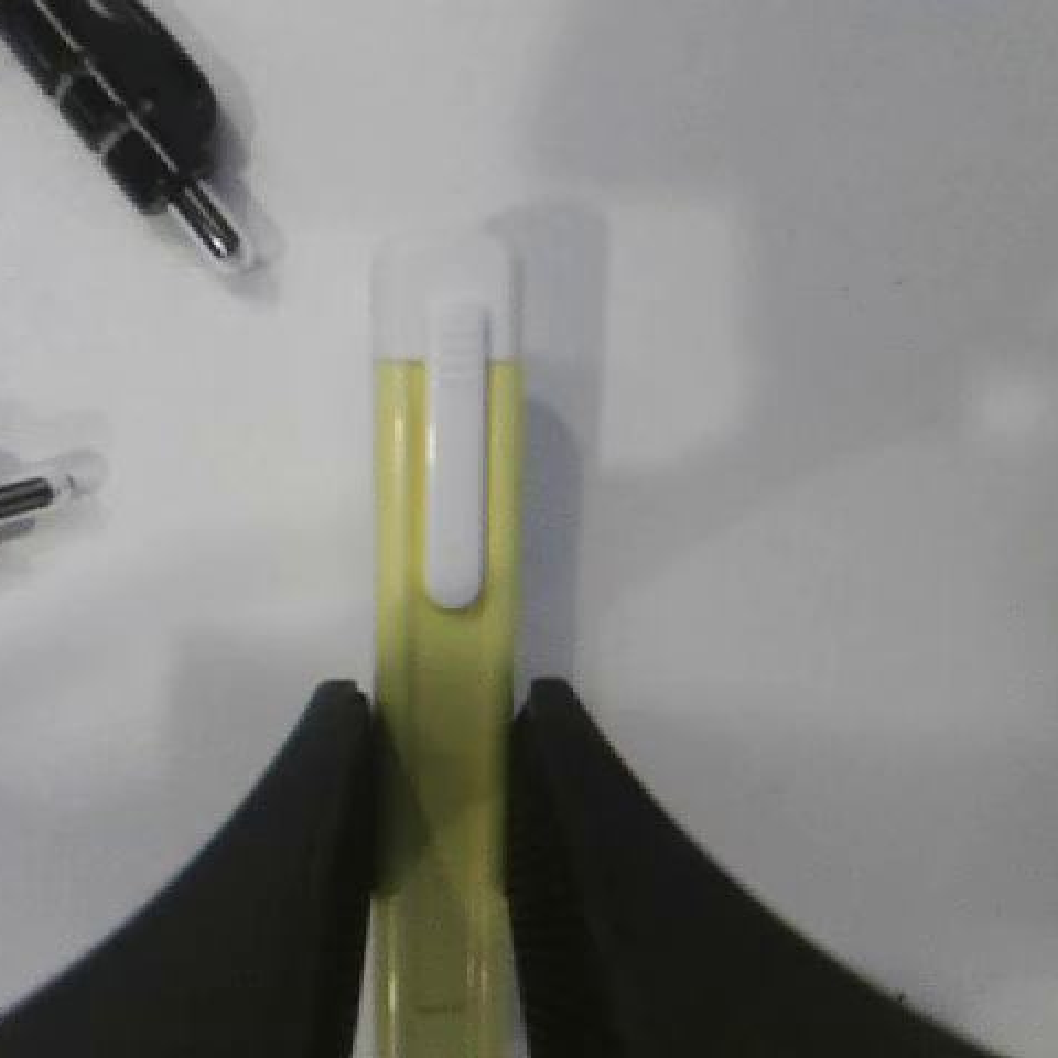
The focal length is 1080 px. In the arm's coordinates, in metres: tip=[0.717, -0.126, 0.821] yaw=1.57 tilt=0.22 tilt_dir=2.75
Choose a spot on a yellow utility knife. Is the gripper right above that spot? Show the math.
Yellow utility knife: at (444, 730)
Spot straight below the gripper: (437, 715)
Error right in the picture ≈ -0.001 m
Error up in the picture ≈ 0.003 m
Picture right, in the arm's axes = (cos(yaw), sin(yaw)) = (cos(1.57), sin(1.57)) = (0.001, 1.000)
Picture up, in the arm's axes = (-sin(yaw), cos(yaw)) = (-1.000, 0.001)
Move = error right × picture right + error up × picture up = -0.001 × (0.001, 1.000) + 0.003 × (-1.000, 0.001) = (-0.003, -0.001) m
Target = tip + move = (0.717, -0.126) + (-0.003, -0.001) = (0.714, -0.127) m
Length of the move = √((-0.003)² + (-0.001)²) = 0.003 m
Lined up (within 0.02 m)? 0.003 < 0.02, so yes
